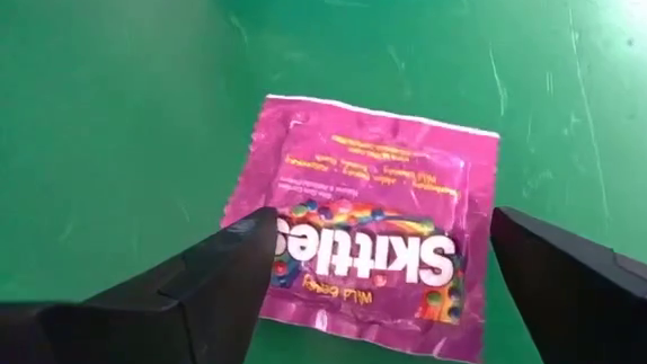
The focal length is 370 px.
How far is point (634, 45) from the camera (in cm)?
13.9
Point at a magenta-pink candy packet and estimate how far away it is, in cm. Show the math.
Pixel: (378, 229)
Opposite edges: (229, 200), (487, 249)
Apparent size = sqrt((487 - 229)^2 + (249 - 200)^2) = 263 px
Actual size: about 7.9 cm
Distance = focal length * actual size / apparent size = 370 * 7.9 / 263 = 11.1 cm
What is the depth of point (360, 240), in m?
0.10
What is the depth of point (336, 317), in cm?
9.8
